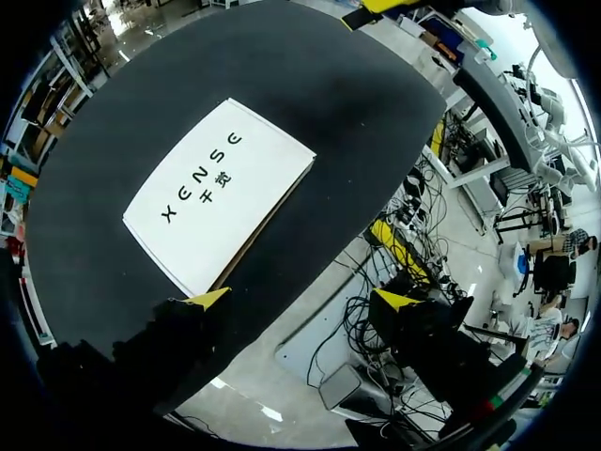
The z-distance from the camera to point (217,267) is 0.172 m.
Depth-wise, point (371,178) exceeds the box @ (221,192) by 0.073 m.
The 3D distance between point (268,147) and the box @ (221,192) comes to 0.068 m.
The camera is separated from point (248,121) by 0.199 m.
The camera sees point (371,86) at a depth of 0.293 m.
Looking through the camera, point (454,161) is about 1.198 m away.
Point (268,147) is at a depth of 0.197 m.
